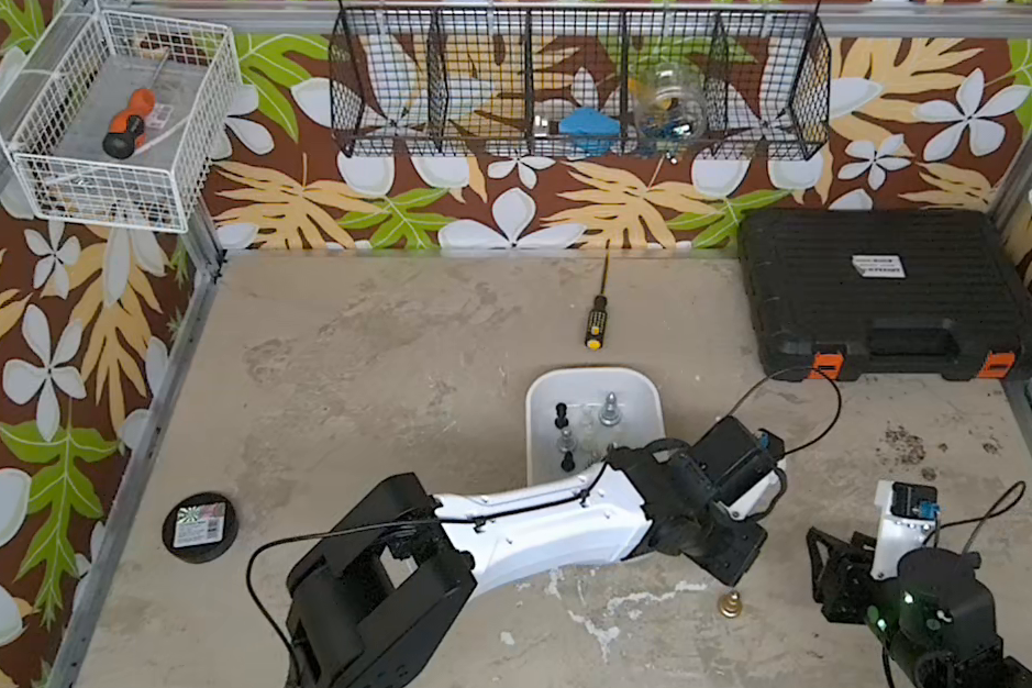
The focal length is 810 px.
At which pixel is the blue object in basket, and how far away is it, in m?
(592, 130), 0.965 m
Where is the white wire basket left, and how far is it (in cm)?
(55, 117), 83.5 cm
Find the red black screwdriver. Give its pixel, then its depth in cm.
(128, 128), 81.2 cm
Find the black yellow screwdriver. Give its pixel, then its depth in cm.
(596, 337), 111.1 cm
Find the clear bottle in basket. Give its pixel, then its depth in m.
(669, 112), 0.987 m
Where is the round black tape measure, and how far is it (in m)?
(197, 525), 0.932 m
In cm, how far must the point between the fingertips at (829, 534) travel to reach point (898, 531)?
11.2
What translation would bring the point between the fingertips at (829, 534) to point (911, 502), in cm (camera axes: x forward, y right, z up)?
-12.3, 3.2, 5.9
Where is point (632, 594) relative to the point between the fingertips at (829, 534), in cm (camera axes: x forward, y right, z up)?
6.2, -20.0, -8.2
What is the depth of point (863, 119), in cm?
109.0
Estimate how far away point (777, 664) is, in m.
0.86
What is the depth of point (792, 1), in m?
0.94
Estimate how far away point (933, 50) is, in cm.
99.8
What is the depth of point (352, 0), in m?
0.94
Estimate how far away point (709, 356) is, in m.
1.11
